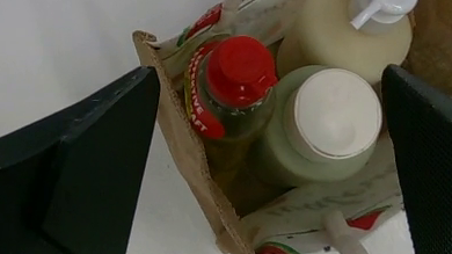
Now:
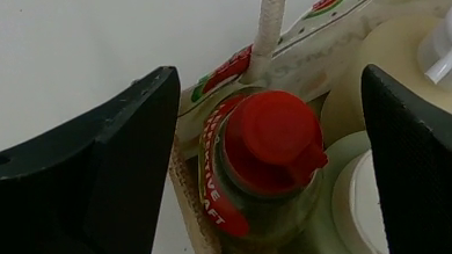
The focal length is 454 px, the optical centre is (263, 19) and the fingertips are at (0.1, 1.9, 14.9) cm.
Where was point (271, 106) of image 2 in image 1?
[239, 48]
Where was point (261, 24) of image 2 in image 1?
out of view
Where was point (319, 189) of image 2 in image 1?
[273, 106]
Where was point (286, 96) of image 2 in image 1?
[250, 41]
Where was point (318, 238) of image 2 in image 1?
[273, 143]
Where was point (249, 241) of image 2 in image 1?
[224, 142]
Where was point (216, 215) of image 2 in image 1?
[200, 124]
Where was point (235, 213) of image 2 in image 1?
[215, 122]
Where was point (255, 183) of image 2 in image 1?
[229, 99]
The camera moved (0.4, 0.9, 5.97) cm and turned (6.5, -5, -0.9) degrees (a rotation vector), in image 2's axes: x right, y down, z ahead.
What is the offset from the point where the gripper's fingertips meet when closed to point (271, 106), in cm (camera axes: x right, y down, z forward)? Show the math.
Same point in image 1: (239, 48)
Lens distortion: small
Corrected for the turn = (239, 48) rotated by (-6.5, 5, 0.9) degrees = (278, 100)
Shift in x = 278 - 271 = 7 px, too small to triangulate
Depth: about 12.7 cm
Right of the camera = (x - centre x) * depth / focal length = (271 - 263) * 12.7 / 454 = 0.2 cm
Down from the camera = (y - centre y) * depth / focal length = (106 - 19) * 12.7 / 454 = 2.4 cm
From the fingertips = (right, down, depth) - fingertips = (0.2, 2.4, 12.7) - (0.1, 1.9, 14.9) = (0.1, 0.5, -2.2) cm
Would the fingertips close on that exact spot? maybe
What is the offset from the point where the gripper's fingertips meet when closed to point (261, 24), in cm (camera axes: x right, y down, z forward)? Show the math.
Same point in image 1: out of view, so can't triangulate
Depth: about 17.6 cm
Right of the camera = (x - centre x) * depth / focal length = (261 - 263) * 17.6 / 454 = -0.1 cm
Down from the camera = (y - centre y) * depth / focal length = (24 - 19) * 17.6 / 454 = 0.2 cm
From the fingertips = (right, down, depth) - fingertips = (-0.1, 0.2, 17.6) - (0.1, 1.9, 14.9) = (-0.2, -1.7, 2.7) cm
Would the fingertips close on that exact spot? no
